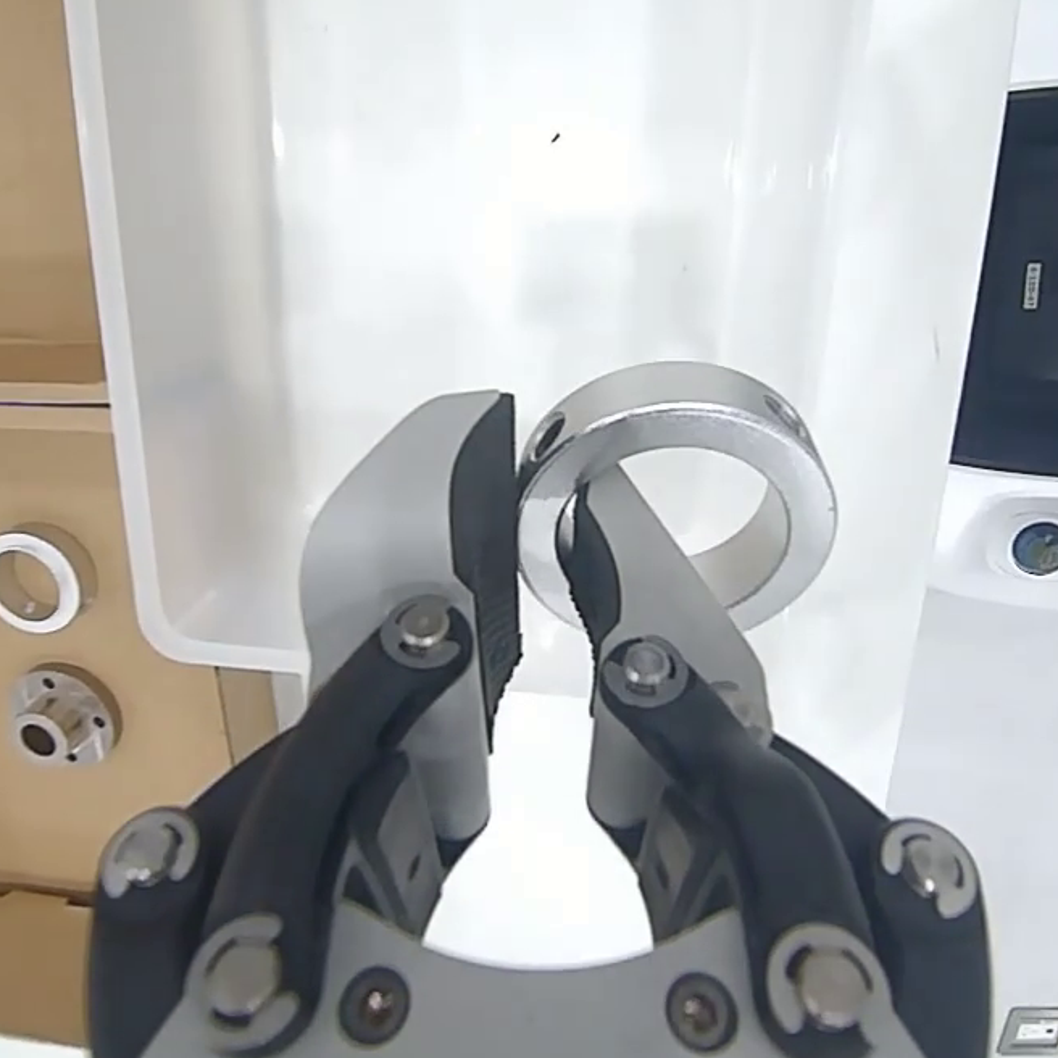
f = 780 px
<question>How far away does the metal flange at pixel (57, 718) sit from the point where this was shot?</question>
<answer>About 0.357 meters.</answer>
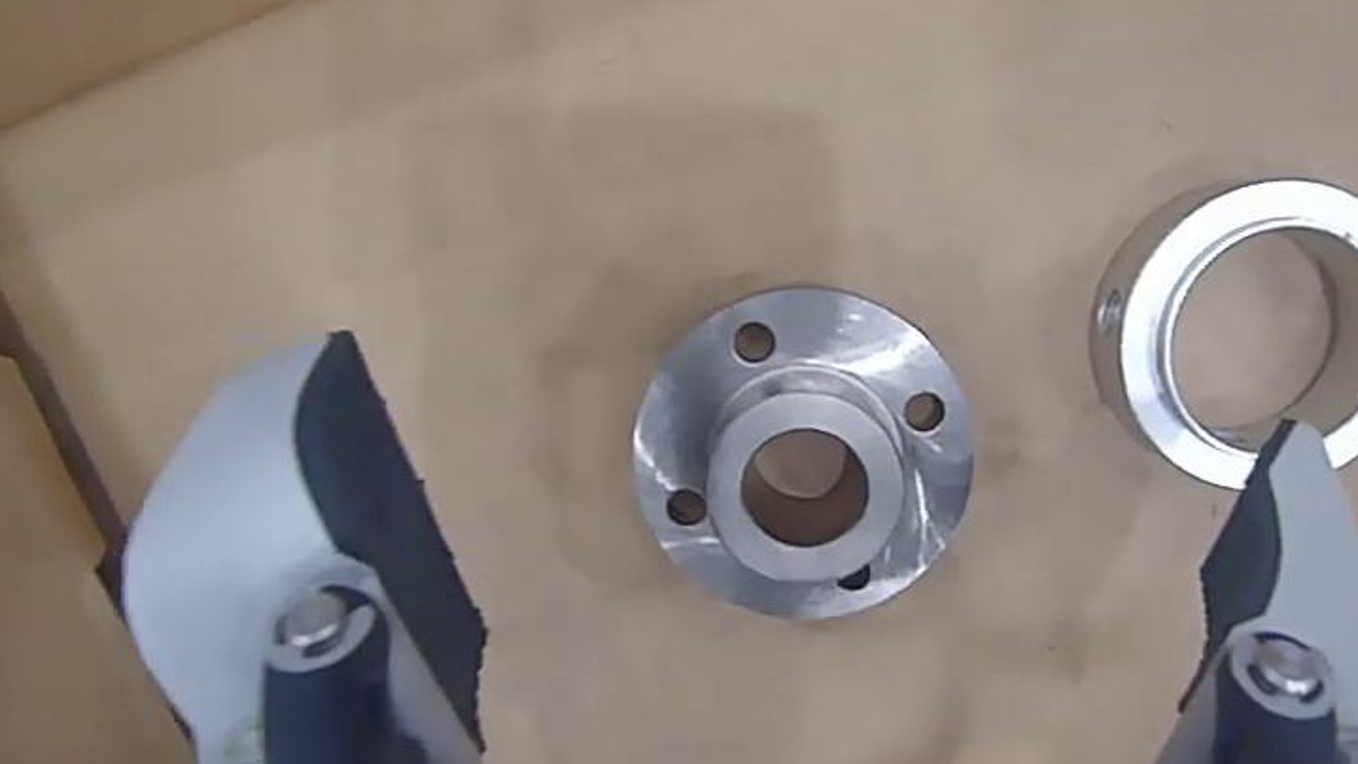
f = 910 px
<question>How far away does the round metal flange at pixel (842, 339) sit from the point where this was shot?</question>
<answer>About 0.145 meters.</answer>
